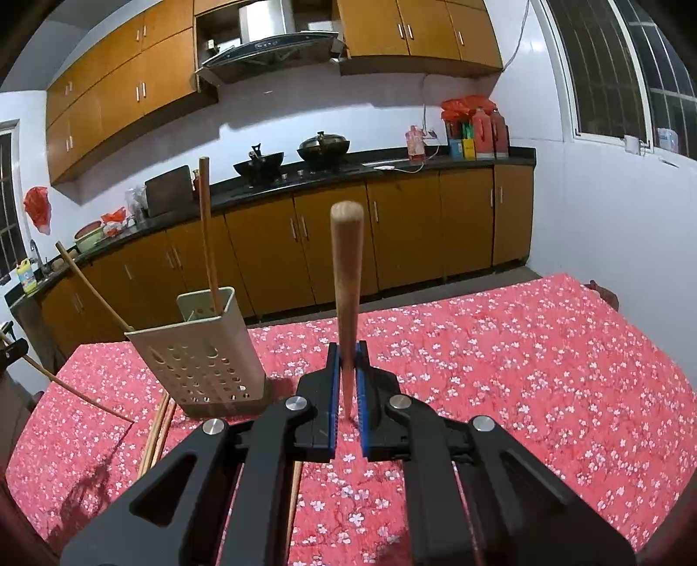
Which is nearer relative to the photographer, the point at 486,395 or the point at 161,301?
the point at 486,395

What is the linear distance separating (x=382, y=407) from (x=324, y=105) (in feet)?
6.38

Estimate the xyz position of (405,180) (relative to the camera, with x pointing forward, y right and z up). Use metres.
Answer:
(1.313, 0.298, 0.534)

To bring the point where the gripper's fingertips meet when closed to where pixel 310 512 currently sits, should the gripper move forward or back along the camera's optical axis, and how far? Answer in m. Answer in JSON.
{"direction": "forward", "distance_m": 0.040}

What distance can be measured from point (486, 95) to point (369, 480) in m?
2.35

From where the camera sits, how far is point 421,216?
4.637 ft

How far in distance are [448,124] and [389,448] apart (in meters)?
2.09

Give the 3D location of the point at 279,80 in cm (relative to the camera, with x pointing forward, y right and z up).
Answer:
(142.5, -47.3, 139.3)

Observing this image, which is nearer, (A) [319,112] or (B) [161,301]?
(B) [161,301]

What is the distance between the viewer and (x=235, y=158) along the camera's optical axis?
1.62 meters

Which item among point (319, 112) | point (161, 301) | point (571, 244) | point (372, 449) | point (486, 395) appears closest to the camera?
point (372, 449)

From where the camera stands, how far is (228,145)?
5.159 feet

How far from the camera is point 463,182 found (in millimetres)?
1351

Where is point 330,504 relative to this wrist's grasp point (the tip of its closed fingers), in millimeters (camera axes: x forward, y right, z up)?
(47, -16, -158)

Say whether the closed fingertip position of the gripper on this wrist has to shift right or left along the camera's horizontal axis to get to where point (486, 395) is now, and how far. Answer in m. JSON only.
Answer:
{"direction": "right", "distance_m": 0.156}

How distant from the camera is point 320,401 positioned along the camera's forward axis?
8.2 centimetres

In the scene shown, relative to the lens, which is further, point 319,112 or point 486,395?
point 319,112

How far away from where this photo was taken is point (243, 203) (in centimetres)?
125.6

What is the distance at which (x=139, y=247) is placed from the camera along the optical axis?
1.24m

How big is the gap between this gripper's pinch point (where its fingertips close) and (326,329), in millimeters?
291

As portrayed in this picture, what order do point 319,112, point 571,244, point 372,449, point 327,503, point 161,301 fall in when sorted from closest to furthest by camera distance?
point 372,449, point 327,503, point 571,244, point 161,301, point 319,112

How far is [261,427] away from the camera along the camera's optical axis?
0.07m

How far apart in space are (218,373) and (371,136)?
1848mm

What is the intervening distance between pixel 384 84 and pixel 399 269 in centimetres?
133.5

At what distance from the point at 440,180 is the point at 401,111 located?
2.439 feet

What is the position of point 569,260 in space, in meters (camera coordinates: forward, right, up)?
(1.236, 1.358, 0.139)

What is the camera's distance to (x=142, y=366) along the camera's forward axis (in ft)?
1.19
